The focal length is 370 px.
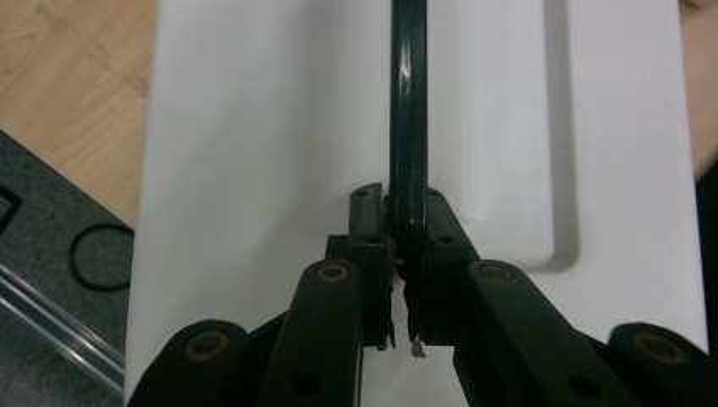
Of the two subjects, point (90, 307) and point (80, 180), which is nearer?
point (80, 180)

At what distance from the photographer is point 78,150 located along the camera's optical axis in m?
0.24

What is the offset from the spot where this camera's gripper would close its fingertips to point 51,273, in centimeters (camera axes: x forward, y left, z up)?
(81.7, 79.5, -17.1)

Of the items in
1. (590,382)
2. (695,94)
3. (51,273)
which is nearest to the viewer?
(590,382)

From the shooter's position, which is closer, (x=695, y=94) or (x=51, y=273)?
(x=695, y=94)

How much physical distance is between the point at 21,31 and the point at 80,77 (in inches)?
1.82

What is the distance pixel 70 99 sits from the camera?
241 mm

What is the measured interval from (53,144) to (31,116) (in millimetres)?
23

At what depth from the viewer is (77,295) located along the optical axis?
93.4 cm

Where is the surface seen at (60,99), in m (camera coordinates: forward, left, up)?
(0.241, 0.198, 0.069)

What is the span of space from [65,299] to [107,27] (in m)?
0.98

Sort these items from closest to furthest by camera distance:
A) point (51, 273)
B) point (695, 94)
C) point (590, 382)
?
point (590, 382), point (695, 94), point (51, 273)

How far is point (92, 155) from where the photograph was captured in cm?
24.3

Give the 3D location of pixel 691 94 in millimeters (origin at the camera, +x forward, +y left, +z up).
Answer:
(237, -216, 71)

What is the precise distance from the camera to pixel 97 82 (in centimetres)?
24.0

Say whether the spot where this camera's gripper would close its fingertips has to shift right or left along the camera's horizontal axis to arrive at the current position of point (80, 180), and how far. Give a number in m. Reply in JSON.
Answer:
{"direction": "left", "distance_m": 0.196}

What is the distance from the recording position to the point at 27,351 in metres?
0.90

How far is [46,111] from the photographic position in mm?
242

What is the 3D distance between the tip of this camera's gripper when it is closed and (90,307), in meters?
1.11

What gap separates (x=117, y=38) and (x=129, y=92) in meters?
0.04

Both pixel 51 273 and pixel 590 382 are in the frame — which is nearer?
pixel 590 382

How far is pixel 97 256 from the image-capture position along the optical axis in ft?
3.04

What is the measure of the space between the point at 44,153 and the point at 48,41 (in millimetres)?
73

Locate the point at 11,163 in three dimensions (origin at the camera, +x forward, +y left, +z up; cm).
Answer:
(90.4, 86.3, 10.0)

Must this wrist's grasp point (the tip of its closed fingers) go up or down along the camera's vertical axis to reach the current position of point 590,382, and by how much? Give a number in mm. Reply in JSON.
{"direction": "down", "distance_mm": 17}

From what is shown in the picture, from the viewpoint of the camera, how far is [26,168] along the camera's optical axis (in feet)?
2.98

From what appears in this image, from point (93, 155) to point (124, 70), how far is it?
6.0cm
